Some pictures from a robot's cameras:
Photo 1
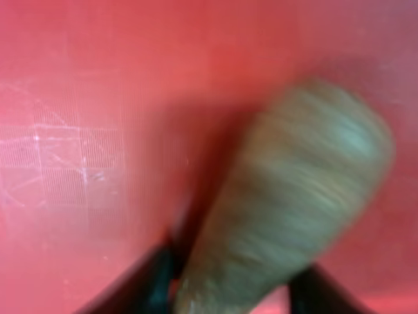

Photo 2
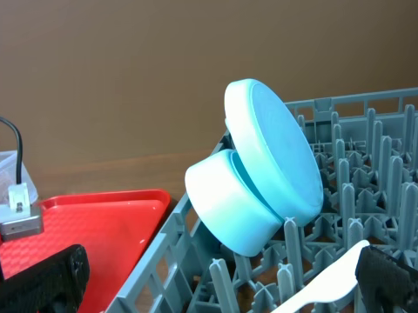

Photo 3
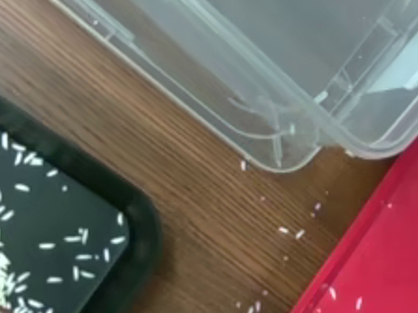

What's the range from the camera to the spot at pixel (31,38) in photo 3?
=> The camera depth at the spot at pixel (31,38) in photo 3 is 12.3 inches.
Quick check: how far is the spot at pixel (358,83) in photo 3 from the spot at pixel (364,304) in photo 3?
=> Taking depth into account, the spot at pixel (358,83) in photo 3 and the spot at pixel (364,304) in photo 3 are 4.9 inches apart.
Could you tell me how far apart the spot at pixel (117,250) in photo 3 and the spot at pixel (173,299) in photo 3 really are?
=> A straight line from the spot at pixel (117,250) in photo 3 to the spot at pixel (173,299) in photo 3 would be 1.4 inches long.
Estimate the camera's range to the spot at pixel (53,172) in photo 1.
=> The camera is separated from the spot at pixel (53,172) in photo 1 by 3.6 inches.
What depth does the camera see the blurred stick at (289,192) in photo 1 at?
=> From the lens, the blurred stick at (289,192) in photo 1 is about 2.9 inches away.
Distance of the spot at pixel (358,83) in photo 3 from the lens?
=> Along the camera's viewing axis, the spot at pixel (358,83) in photo 3 is 13.3 inches out.
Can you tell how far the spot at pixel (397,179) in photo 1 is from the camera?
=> The spot at pixel (397,179) in photo 1 sits 3.6 inches from the camera.
